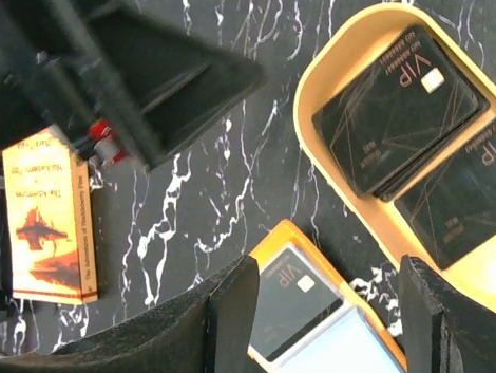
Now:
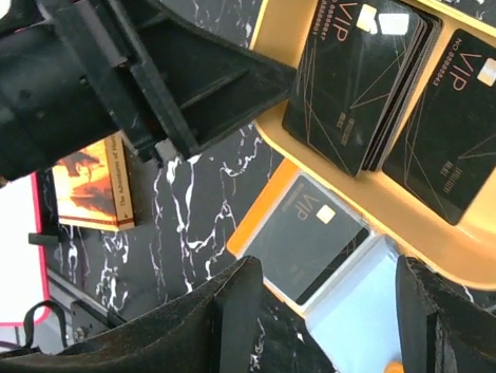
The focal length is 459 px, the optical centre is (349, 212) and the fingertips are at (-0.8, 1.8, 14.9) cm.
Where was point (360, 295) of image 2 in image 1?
[330, 355]
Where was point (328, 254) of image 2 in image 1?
[303, 318]
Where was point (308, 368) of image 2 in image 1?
out of view
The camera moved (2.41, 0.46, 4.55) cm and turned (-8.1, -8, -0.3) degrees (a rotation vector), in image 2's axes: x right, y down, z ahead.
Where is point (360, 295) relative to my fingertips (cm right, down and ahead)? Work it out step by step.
In image 1: (330, 355)
Lens distortion: small
Corrected for the turn = (330, 355) rotated by (8.1, 8, 0.3) degrees = (393, 287)
Disparity in x = 393 - 360 = 33 px
Pixels from centre = 393 - 349 = 44 px
Depth = (focal length * move right - pixels from centre * move ahead) / disparity = (459 * 2.41 - 44 * 4.55) / 33 = (1106.19 - 200.2) / 33 = 905.99 / 33 = 27.5 cm
Right of the camera = (x - centre x) * depth / focal length = (360 - 349) * 27.5 / 459 = 0.7 cm
Down from the camera = (y - centre y) * depth / focal length = (295 - 212) * 27.5 / 459 = 5.0 cm
From the fingertips = (right, down, depth) - fingertips = (0.7, 5.0, 27.5) - (-0.8, 1.8, 14.9) = (1.5, 3.2, 12.6) cm
Between the fingers? no
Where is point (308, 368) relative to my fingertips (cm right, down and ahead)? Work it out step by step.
In image 1: out of view, so can't triangulate
Estimated depth ≈ 33.9 cm
Right of the camera = (x - centre x) * depth / focal length = (308 - 349) * 33.9 / 459 = -3.0 cm
Down from the camera = (y - centre y) * depth / focal length = (368 - 212) * 33.9 / 459 = 11.5 cm
From the fingertips = (right, down, depth) - fingertips = (-3.0, 11.5, 33.9) - (-0.8, 1.8, 14.9) = (-2.2, 9.7, 19.0) cm
Between the fingers? no
